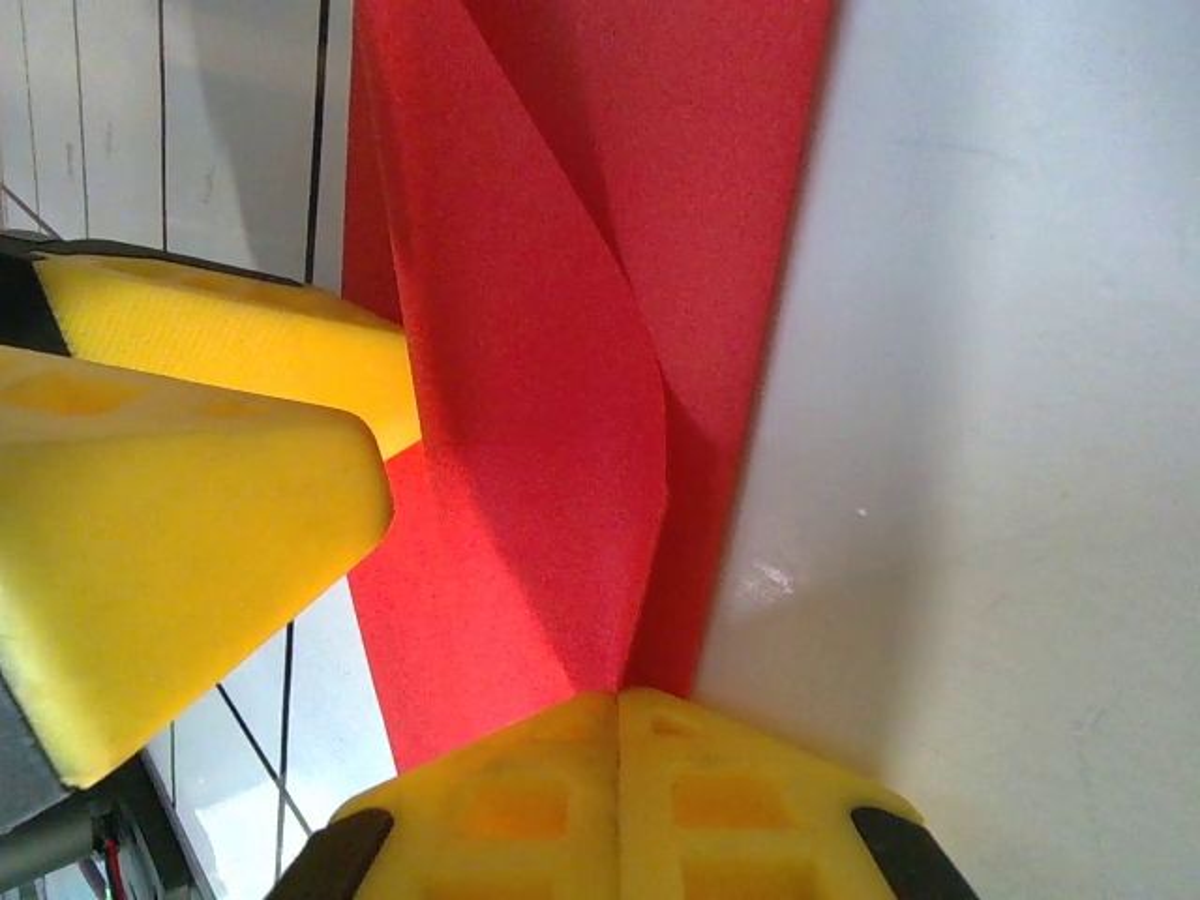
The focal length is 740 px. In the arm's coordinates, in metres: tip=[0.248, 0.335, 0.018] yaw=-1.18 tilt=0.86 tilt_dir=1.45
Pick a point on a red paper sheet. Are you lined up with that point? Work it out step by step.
Red paper sheet: at (585, 158)
Spot straight below the gripper: (653, 713)
Offset right in the picture: about -0.005 m
Offset up in the picture: about 0.072 m
Picture right, in the arm's axes = (cos(yaw), sin(yaw)) = (cos(-1.18), sin(-1.18)) = (0.381, -0.925)
Picture up, in the arm's axes = (-sin(yaw), cos(yaw)) = (0.925, 0.381)
Move = offset right * picture right + offset up * picture up = -0.005 * (0.381, -0.925) + 0.072 * (0.925, 0.381) = (0.065, 0.032) m
Goal = tip + move = (0.248, 0.335) + (0.065, 0.032) = (0.313, 0.367) m
Length of the move = sqrt(0.065^2 + 0.032^2) = 0.072 m
Lined up (within 0.02 m)? 0.072 >= 0.02, so no
